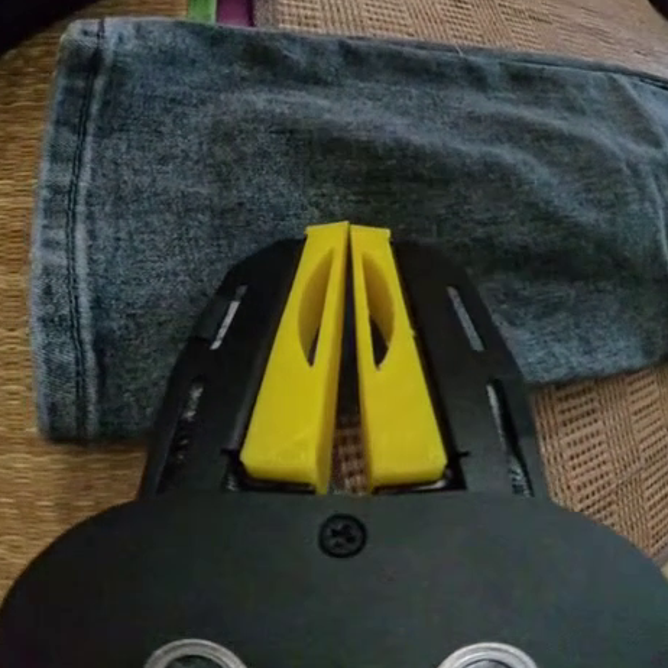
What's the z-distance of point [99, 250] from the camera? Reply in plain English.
Around 128 mm.
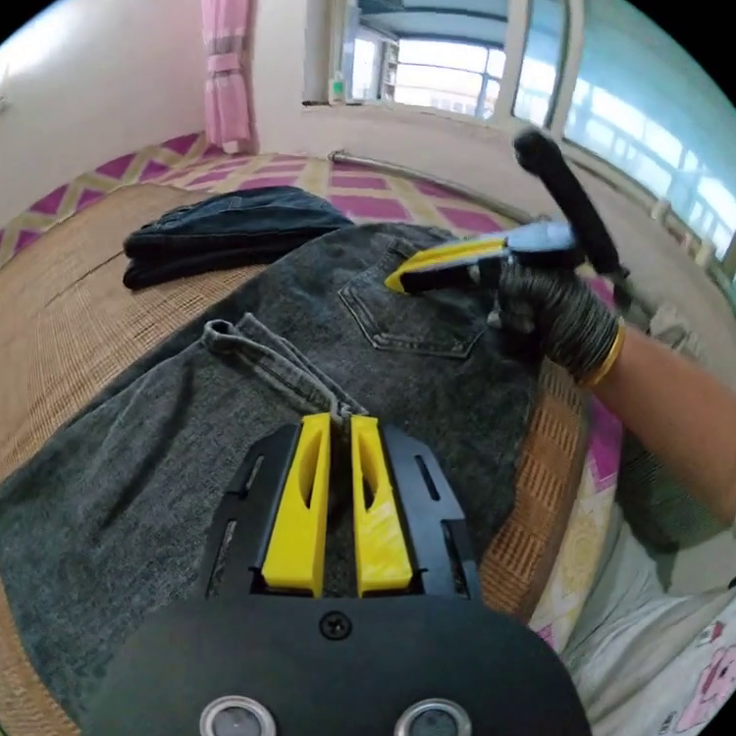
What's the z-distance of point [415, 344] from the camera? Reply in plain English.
Around 230 mm.
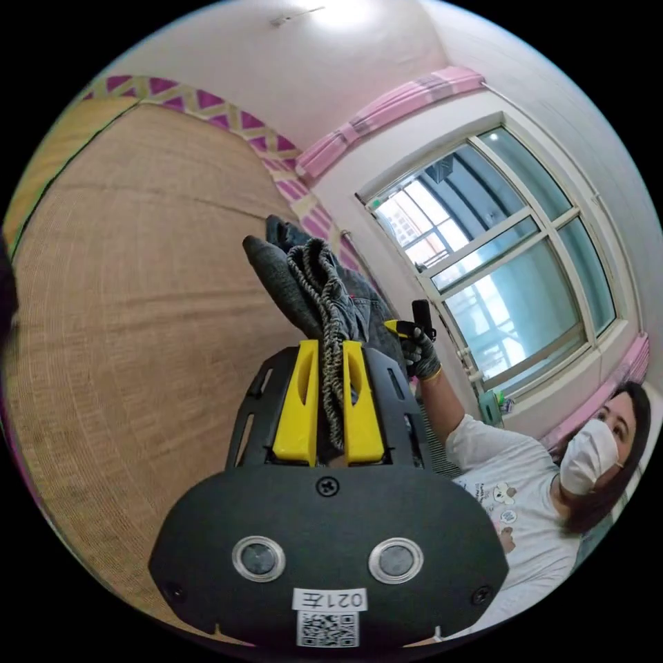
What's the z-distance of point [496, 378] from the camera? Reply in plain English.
Around 1115 mm.
